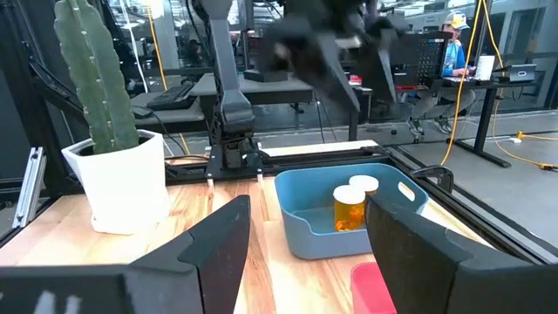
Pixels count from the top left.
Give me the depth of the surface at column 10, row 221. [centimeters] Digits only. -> 50.7
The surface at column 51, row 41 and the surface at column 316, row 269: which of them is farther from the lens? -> surface at column 51, row 41
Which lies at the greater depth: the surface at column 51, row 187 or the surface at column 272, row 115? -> surface at column 272, row 115
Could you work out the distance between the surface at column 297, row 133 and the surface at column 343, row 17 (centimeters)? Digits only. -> 340.7
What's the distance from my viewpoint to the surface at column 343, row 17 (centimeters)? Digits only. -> 30.7
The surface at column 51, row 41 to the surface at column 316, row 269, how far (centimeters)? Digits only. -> 62.0
